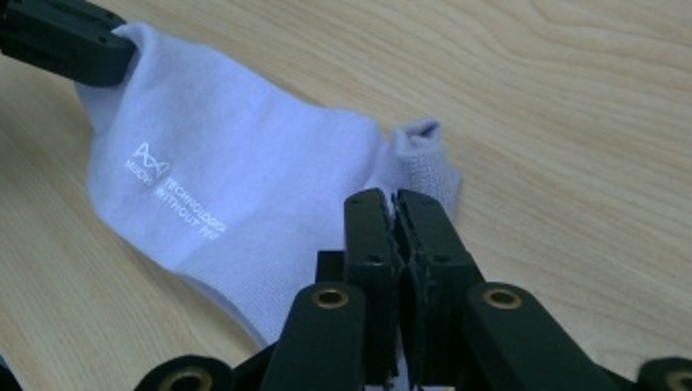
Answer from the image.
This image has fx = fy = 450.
Please identify which of the sock at column 244, row 188 and the point at column 260, row 328 is nearest the camera.
Answer: the point at column 260, row 328
i need the depth for the point at column 464, row 77
Answer in inches.
Answer: 7.5 in
hey which is further back, the point at column 548, row 169 or the point at column 87, row 122
Answer: the point at column 87, row 122
Could you estimate how far the point at column 668, row 354 is from the camera, in inches?
Answer: 5.0 in
What distance separates the sock at column 244, row 188 from the point at column 464, row 77, in inches?
Answer: 4.1 in
quick q: the point at column 29, row 58 under 20 in from the cam?
Answer: yes
